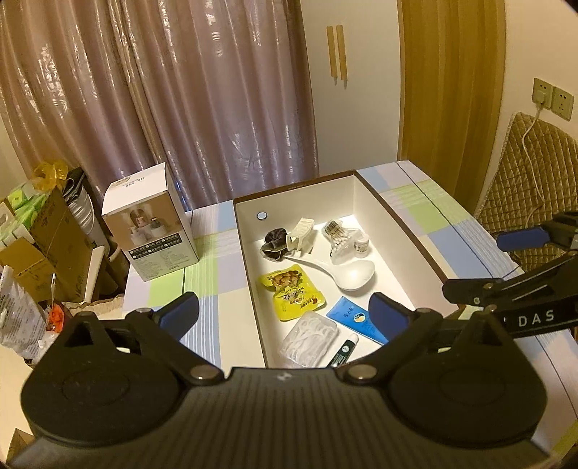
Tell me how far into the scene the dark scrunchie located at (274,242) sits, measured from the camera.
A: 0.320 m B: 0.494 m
B
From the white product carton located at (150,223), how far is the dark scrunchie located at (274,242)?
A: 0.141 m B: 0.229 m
B
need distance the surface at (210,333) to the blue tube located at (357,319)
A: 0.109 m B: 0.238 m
B
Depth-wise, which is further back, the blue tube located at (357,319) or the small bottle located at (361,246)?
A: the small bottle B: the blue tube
A
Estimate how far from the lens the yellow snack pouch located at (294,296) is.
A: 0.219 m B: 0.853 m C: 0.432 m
C
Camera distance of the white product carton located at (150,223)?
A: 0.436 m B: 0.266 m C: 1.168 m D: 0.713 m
A
